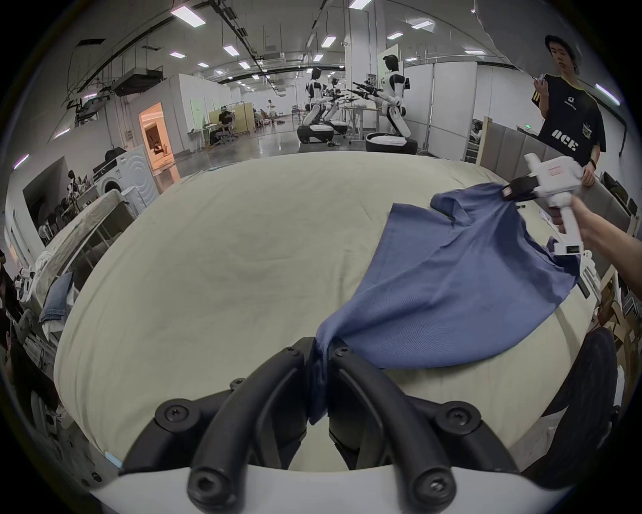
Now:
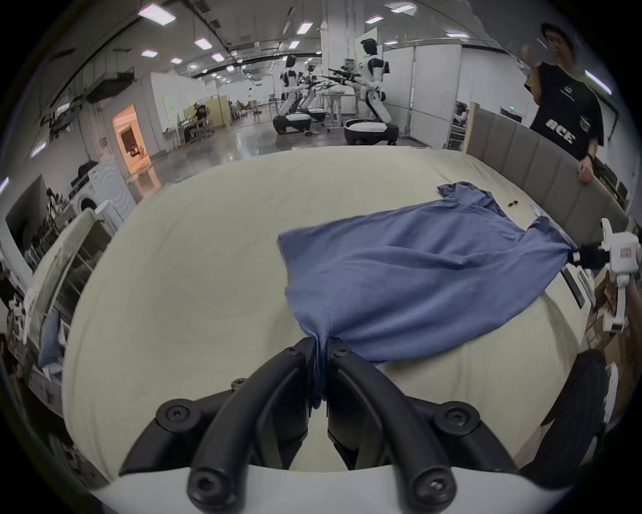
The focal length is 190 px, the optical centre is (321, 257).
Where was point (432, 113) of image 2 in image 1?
[449, 130]
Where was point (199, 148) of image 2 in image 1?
[223, 150]
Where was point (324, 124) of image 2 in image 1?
[346, 137]
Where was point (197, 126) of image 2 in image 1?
[223, 130]
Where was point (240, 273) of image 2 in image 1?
[283, 232]
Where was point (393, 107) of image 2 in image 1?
[413, 123]
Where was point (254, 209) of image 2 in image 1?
[293, 190]
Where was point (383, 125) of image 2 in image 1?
[403, 140]
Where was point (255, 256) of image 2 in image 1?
[297, 221]
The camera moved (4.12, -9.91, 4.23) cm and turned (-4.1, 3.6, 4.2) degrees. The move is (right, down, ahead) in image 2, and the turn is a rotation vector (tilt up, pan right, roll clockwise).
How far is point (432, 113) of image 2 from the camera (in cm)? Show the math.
Same point in image 1: (449, 130)
Lens distortion: too large to triangulate
Depth ≈ 198.9 cm
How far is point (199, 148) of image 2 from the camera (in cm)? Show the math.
Same point in image 1: (223, 150)
Lens distortion: too large to triangulate
Depth ≈ 373.3 cm
